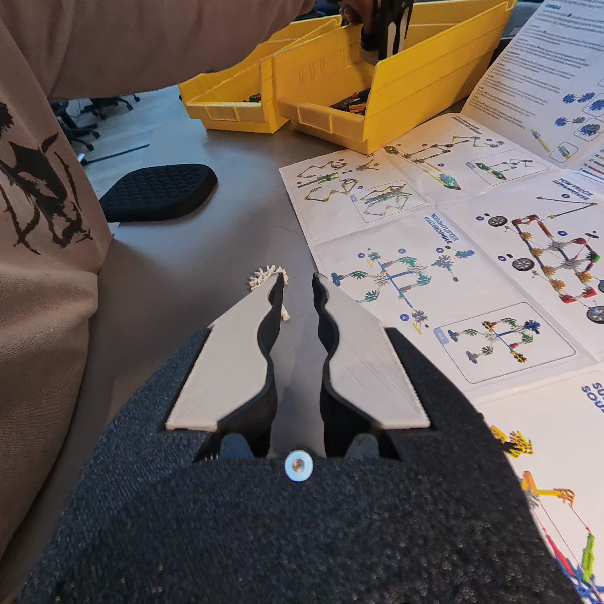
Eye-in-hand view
Question: the grey table at (202, 254) or the building instruction sheet at (457, 261) nearer to camera
Answer: the building instruction sheet

Question: How far does the point at (506, 178) lie from the point of view of this shot?
Answer: approximately 282 millimeters

Question: Tell me the distance from the viewpoint to the point at (226, 9).
Answer: approximately 268 millimeters

Question: How much is the distance from the point at (506, 178) to the point at (475, 205)?
Answer: approximately 60 millimeters

Question: closer one? the point at (317, 443) / the point at (272, 312)
Answer: the point at (272, 312)

